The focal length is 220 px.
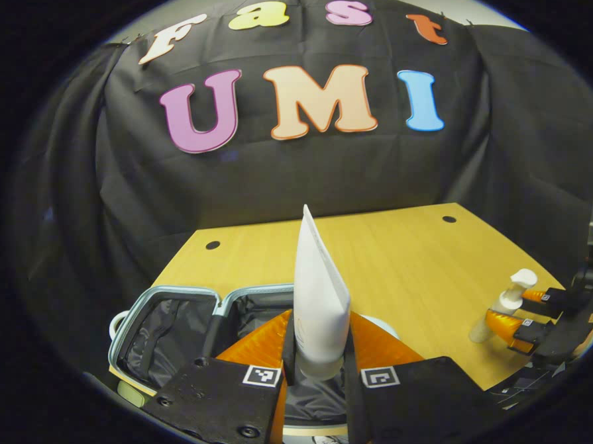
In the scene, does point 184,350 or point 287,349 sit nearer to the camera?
point 287,349

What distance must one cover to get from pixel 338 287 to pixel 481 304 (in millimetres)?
436

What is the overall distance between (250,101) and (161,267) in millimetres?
884

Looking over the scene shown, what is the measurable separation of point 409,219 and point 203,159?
0.75 meters

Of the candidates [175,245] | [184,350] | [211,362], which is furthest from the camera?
[175,245]

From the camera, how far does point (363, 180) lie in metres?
0.70

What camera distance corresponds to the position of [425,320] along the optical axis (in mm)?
300

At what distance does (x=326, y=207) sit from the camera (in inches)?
29.67

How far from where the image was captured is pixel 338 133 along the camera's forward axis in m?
0.62

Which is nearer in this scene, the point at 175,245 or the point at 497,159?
the point at 497,159

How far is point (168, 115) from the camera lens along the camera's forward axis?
1.785ft

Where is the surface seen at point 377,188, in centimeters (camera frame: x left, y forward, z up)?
(-29.0, 71.7, 13.8)

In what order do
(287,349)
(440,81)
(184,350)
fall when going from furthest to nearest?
1. (440,81)
2. (184,350)
3. (287,349)

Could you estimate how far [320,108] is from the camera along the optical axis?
22.60 inches

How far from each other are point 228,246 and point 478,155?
1070 mm

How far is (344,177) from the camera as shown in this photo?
0.69 m

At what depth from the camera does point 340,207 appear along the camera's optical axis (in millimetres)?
754

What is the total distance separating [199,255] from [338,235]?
18.15 inches

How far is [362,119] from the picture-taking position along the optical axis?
1.942 ft

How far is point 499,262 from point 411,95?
67.4 centimetres

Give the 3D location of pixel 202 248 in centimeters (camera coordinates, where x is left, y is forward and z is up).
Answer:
(33.2, 68.7, -10.3)

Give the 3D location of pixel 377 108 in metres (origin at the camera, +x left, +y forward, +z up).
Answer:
(-0.256, 0.570, 0.429)

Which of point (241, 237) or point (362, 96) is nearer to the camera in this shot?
point (362, 96)
